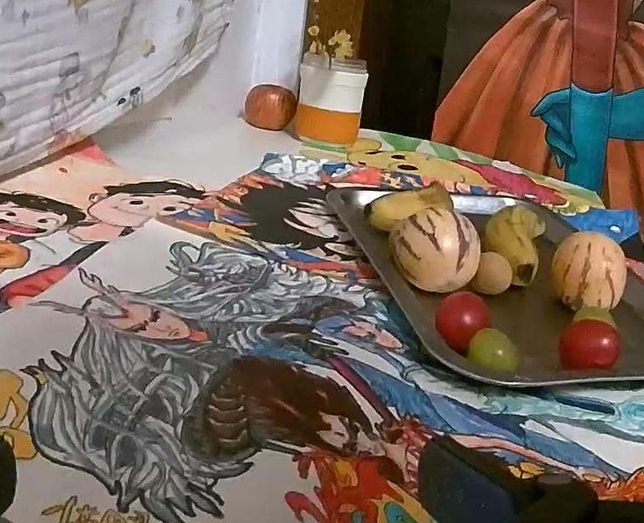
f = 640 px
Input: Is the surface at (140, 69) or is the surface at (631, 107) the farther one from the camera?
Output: The surface at (631, 107).
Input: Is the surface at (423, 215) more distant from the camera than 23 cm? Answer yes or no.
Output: Yes.
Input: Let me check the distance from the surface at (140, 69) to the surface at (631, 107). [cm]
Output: 77.9 cm.
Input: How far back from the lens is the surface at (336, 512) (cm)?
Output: 17.9 cm.
